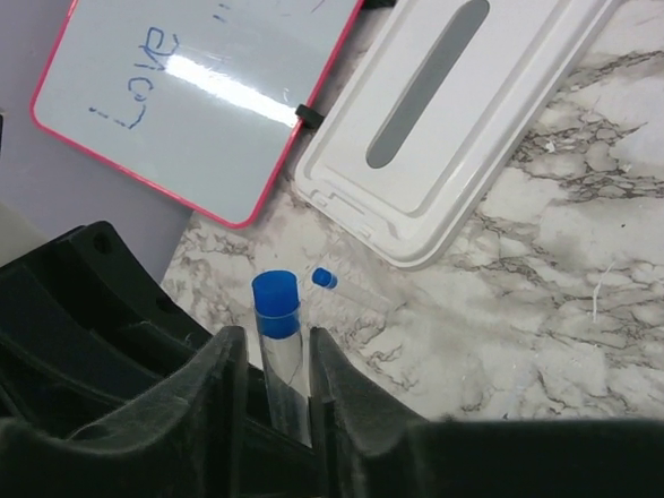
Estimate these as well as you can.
Q: If I tell someone standing where the camera is to look left of the blue cap at (x=273, y=283) to find the lid at (x=449, y=87), is that correct advice?
A: no
Q: Turn the photo upside down with a half-turn. Is the lid at (x=449, y=87) then to the right or left of the blue cap at (x=273, y=283)?
A: left
Q: If the photo is cropped starting at the upper edge, would the blue cap at (x=273, y=283) be removed before the lid at (x=449, y=87)?
A: no
Q: If a horizontal line swept up the image from its bottom edge, which would it touch first, the blue cap at (x=273, y=283) or the lid at (x=449, y=87)?
A: the blue cap
